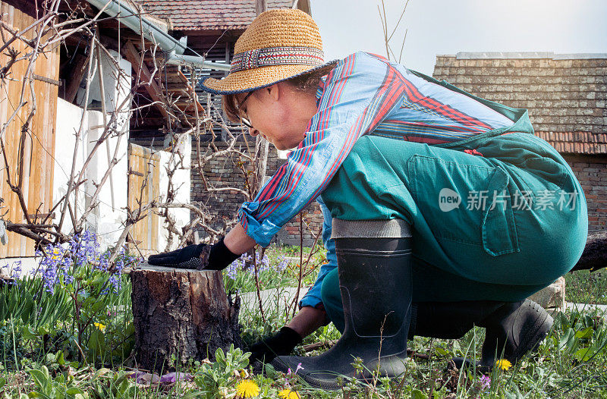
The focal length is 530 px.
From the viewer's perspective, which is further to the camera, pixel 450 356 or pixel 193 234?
pixel 193 234

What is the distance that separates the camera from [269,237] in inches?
61.6

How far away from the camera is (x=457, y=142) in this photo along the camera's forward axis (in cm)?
177

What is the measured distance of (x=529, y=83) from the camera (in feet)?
39.6

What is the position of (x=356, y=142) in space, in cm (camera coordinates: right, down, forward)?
(17, -18, 167)

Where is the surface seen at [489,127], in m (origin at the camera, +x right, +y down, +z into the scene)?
(0.62, -0.24, 1.77)

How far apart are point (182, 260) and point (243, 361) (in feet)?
1.65

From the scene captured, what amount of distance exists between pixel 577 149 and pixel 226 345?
1066cm

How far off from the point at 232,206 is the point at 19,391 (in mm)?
10836

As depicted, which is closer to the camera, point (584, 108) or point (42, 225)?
point (42, 225)

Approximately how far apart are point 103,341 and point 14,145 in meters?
3.68

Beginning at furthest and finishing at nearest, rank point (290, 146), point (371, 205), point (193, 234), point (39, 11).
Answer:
point (39, 11), point (193, 234), point (290, 146), point (371, 205)

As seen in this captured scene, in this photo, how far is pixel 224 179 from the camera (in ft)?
40.3

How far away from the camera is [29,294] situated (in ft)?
8.80

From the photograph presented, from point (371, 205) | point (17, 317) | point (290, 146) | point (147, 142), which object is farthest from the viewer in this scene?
point (147, 142)

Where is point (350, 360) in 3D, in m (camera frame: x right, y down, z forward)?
(0.14, 0.49, 1.62)

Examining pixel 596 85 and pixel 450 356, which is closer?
pixel 450 356

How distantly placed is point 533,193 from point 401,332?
22.6 inches

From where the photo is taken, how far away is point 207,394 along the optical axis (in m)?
1.39

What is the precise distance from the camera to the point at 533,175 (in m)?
1.63

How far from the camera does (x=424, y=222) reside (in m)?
1.62

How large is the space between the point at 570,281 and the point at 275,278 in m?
3.78

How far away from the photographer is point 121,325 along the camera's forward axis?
229 centimetres
